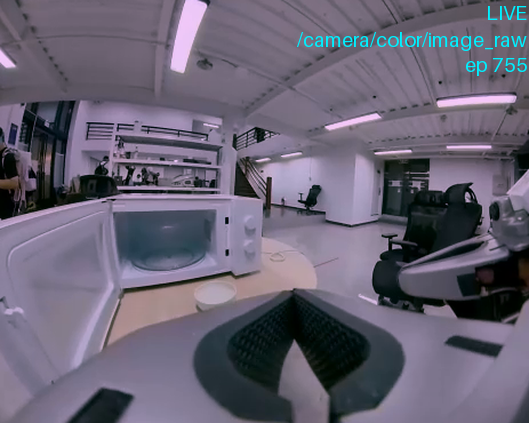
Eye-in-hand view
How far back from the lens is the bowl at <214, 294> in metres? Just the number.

0.40

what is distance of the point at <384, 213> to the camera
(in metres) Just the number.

5.30

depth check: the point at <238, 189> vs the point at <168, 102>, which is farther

point at <238, 189>

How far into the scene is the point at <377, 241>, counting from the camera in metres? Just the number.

3.36

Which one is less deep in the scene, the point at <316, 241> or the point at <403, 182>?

point at <316, 241>

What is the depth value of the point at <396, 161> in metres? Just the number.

4.72

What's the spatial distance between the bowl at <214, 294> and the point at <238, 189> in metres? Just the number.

6.24

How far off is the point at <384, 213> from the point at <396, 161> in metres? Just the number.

1.89

